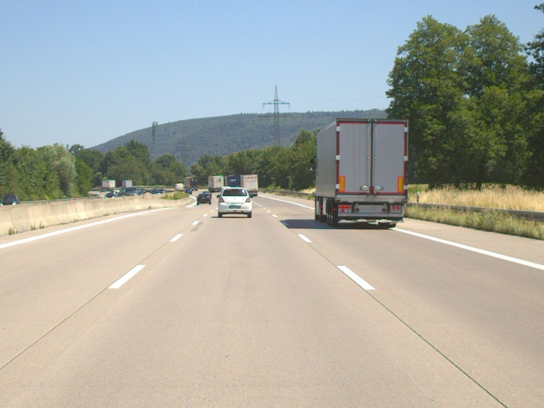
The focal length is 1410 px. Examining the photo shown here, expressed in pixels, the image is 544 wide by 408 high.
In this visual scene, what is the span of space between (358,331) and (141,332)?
2.24 metres

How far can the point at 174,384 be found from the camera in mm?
10725

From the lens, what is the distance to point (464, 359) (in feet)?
40.8

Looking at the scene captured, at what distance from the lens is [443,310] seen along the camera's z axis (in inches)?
683

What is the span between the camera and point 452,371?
11642mm

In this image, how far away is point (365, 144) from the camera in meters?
49.7

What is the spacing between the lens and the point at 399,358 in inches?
490

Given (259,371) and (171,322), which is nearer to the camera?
(259,371)

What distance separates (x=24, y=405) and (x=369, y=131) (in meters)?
40.4

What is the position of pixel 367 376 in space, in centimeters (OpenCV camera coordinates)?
(76, 137, 1134)

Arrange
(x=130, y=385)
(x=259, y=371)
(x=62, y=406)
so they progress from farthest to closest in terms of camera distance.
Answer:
(x=259, y=371), (x=130, y=385), (x=62, y=406)

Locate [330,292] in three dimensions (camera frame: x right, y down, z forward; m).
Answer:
(0.83, 1.24, 20.00)

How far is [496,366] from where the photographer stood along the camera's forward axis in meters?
12.0

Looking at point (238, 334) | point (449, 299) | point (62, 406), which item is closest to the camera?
point (62, 406)

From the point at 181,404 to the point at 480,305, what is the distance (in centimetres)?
889

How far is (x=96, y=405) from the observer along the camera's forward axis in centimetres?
968

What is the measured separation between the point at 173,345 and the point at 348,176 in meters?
36.2

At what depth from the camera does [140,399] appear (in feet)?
32.6

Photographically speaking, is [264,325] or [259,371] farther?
[264,325]

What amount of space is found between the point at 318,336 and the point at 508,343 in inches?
74.1

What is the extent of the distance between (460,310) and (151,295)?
14.4 ft

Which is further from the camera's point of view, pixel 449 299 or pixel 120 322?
pixel 449 299

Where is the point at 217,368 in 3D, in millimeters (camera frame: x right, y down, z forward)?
(-451, 1348, 11669)
